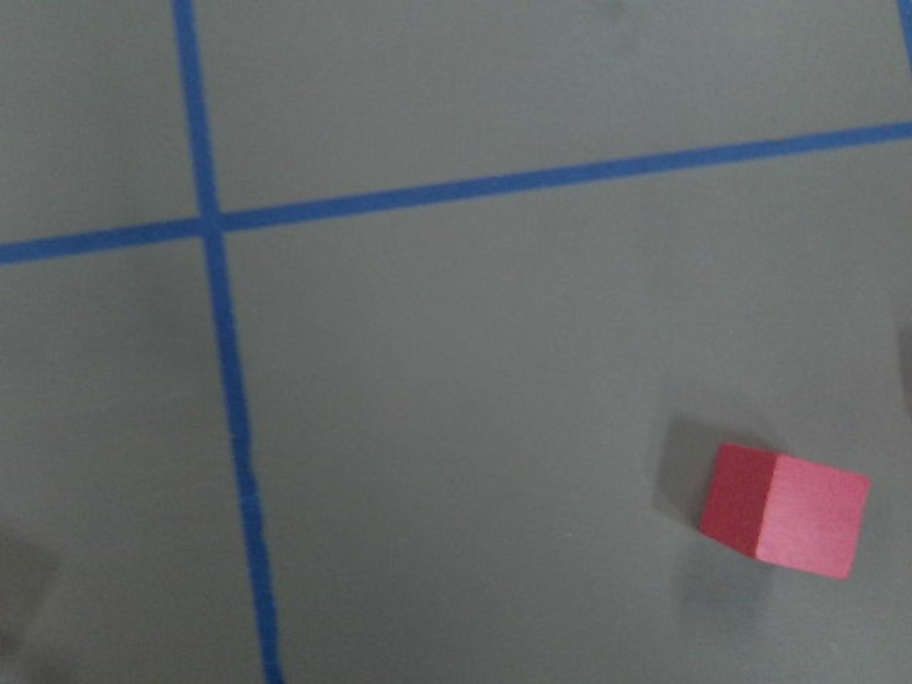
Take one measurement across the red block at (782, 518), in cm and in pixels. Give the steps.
True span ≈ 5.1 cm
Edges: (772, 562), (797, 459)
Span in pixels = √((797 − 772)² + (562 − 459)²) = 106 px
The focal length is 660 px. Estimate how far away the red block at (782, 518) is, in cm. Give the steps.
Distance from the camera = focal length × true span / span in pixels = 660 × 5.1 / 106 = 31.8 cm
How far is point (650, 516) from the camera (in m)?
0.357
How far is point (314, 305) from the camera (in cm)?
34.0
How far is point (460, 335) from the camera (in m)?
0.348
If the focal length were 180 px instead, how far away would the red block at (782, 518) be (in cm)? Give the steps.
Distance from the camera = focal length × true span / span in pixels = 180 × 5.1 / 106 = 8.7 cm
